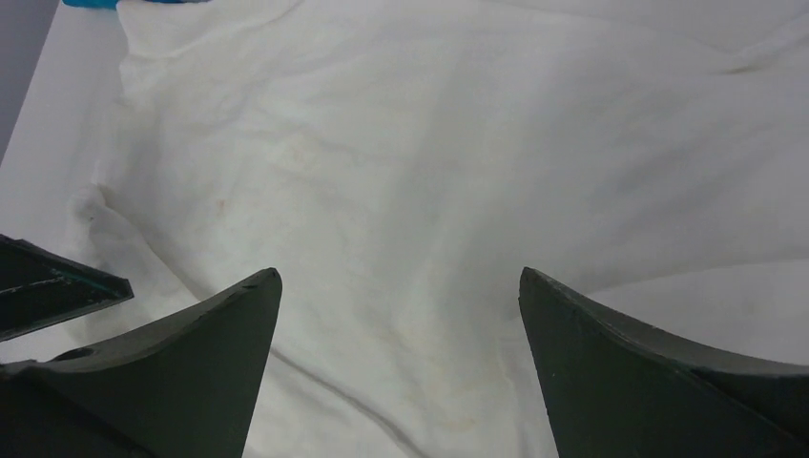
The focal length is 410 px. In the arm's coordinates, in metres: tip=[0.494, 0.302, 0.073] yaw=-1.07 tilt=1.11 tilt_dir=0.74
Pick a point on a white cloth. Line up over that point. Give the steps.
White cloth: pixel (397, 148)
Where the gripper would land: (456, 284)
Offset right in the picture ≈ -0.033 m
Offset up in the picture ≈ 0.076 m
Picture right, in the arm's axes = (cos(yaw), sin(yaw)) = (cos(-1.07), sin(-1.07)) = (0.480, -0.877)
Picture up, in the arm's axes = (-sin(yaw), cos(yaw)) = (0.877, 0.480)
Move = offset right · picture right + offset up · picture up = -0.033 · (0.480, -0.877) + 0.076 · (0.877, 0.480) = (0.051, 0.065) m
Target = tip + move = (0.494, 0.302) + (0.051, 0.065) = (0.545, 0.367) m
Distance to move = √(0.051² + 0.065²) = 0.083 m
Lined up before moving (within 0.02 m)? 0.083 ≥ 0.02, so no
